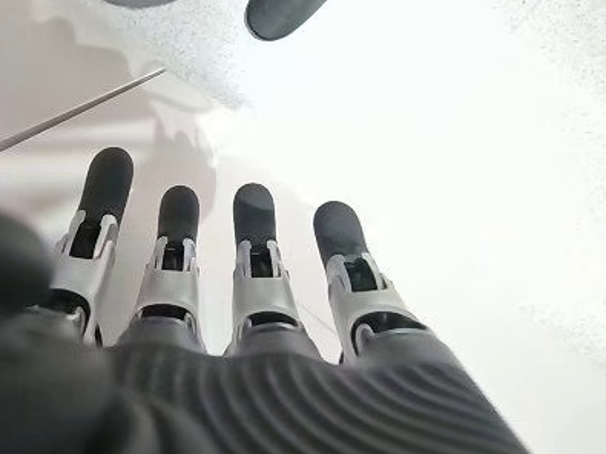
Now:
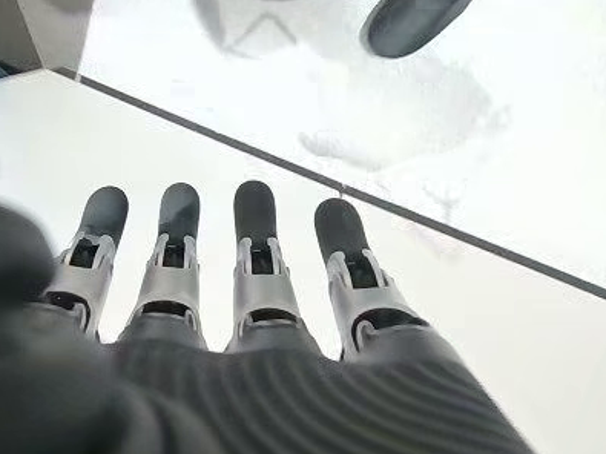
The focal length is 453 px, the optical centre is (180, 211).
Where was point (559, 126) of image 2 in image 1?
[371, 59]
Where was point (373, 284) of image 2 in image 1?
on the gripper
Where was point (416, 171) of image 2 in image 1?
[243, 80]
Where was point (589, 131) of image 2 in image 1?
[395, 69]
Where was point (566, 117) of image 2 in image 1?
[379, 50]
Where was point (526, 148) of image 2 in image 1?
[342, 75]
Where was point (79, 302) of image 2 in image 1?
on the gripper
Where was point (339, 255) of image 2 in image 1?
on the gripper
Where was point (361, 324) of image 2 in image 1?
on the gripper
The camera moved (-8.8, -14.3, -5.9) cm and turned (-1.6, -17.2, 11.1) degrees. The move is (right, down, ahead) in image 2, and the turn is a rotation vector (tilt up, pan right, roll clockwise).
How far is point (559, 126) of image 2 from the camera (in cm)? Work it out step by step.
In image 1: (371, 59)
Lens distortion: small
Without the rotation = (371, 59) rotated by (1.6, 17.2, -11.1) degrees = (519, -42)
Disparity in y = -42 − 126 = -168 px
Pixels from centre = -42 − 211 = -253 px
Depth = (focal length × move down − pixels from centre × move ahead) ÷ disparity = (453 × (-14.3) − (-253) × (-5.9)) ÷ (-168) = (-6477.9 − 1492.7) ÷ (-168) = -7970.6 ÷ (-168) = 47.4 cm
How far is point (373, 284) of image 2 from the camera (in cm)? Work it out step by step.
In image 1: it moves with the camera, so can't triangulate
Depth by eye ≈ 9.7 cm
